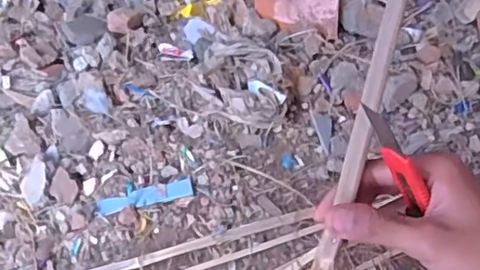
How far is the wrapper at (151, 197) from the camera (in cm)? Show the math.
Endpoints: (96, 209), (193, 186)
Physical size ≈ 20.2 cm
Size in the image = √((193 - 96)² + (209 - 186)²) = 100 px
Focal length ≈ 550 px
Depth = focal length · physical size / size in the image = 550 · 20.2 / 100 = 111.1 cm
